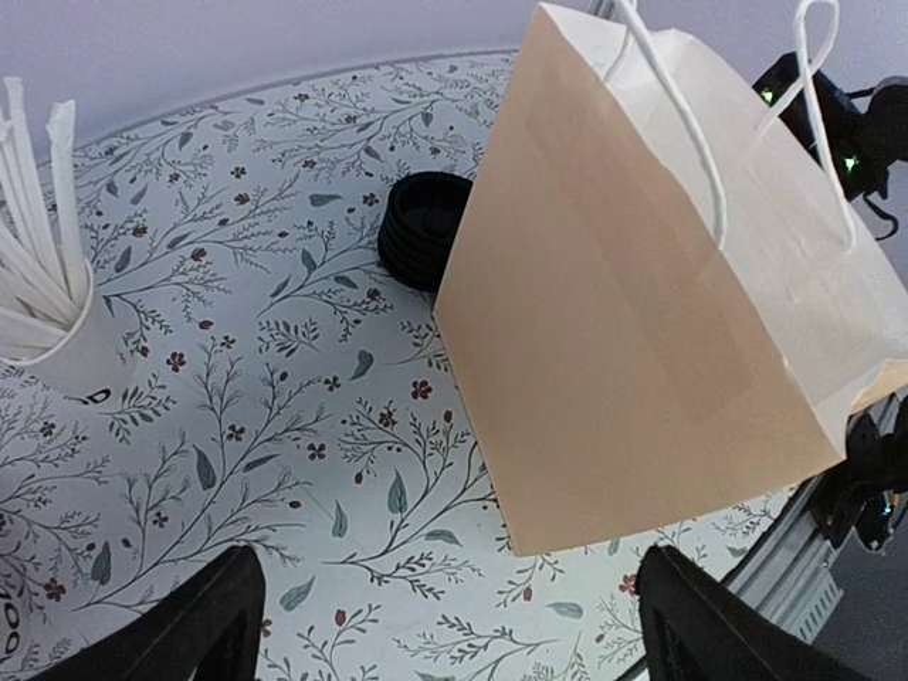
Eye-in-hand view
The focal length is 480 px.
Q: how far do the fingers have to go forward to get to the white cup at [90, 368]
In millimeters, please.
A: 164 millimeters
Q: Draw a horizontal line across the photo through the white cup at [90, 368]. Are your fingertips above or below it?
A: below
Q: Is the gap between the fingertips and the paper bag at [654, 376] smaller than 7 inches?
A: yes
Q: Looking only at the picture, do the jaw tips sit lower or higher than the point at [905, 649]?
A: higher
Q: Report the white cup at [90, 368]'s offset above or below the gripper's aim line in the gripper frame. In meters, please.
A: down: 0.047 meters
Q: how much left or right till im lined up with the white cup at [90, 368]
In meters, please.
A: left: 0.242 meters
